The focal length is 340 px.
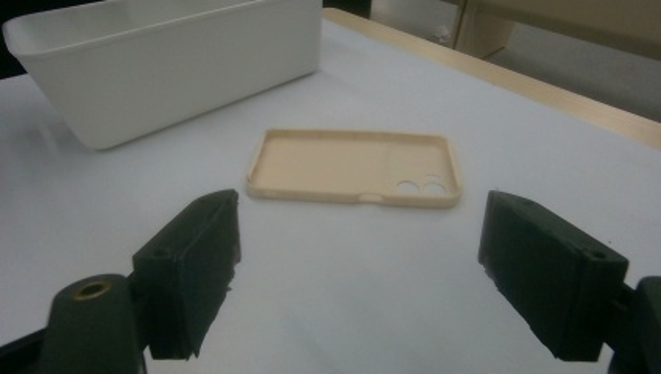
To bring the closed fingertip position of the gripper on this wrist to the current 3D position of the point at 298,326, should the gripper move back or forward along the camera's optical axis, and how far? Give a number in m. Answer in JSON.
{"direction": "forward", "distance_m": 0.081}

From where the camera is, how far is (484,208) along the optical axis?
255mm

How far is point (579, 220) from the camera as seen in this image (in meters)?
0.244

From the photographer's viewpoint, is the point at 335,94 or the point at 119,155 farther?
the point at 335,94

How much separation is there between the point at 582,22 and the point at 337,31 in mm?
1326

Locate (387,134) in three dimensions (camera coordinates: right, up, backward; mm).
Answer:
(53, 48, -309)

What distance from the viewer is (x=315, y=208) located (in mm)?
257

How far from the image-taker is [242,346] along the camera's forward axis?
0.186 meters

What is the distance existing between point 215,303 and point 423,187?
0.714 feet

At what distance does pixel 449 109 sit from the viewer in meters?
0.351

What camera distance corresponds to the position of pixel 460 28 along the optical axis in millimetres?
1678

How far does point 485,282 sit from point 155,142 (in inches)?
11.73

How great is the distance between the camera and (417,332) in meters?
0.190

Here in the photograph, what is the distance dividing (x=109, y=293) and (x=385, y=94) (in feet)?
1.154

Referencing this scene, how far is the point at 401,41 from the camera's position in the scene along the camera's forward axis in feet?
1.753

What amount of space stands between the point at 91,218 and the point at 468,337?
0.269 meters

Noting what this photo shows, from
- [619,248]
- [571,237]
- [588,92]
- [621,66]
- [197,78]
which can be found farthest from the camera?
[621,66]

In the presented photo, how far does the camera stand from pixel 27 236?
240 millimetres

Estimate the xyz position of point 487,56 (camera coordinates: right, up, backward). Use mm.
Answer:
(934, 772, -2000)

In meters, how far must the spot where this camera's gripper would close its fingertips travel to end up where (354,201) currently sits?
0.148

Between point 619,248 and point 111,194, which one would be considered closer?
point 619,248

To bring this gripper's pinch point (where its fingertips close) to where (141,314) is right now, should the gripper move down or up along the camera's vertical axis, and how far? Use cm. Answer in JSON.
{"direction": "down", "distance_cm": 1.8}

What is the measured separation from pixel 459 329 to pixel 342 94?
0.266m

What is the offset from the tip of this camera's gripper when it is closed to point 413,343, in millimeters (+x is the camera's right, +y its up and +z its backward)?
(37, -80, -73)

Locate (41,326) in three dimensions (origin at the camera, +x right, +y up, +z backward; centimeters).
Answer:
(-16.6, -8.1, -19.4)

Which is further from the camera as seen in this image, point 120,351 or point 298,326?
point 298,326

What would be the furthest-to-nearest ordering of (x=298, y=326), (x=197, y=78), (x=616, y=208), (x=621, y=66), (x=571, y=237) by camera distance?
(x=621, y=66), (x=197, y=78), (x=616, y=208), (x=298, y=326), (x=571, y=237)
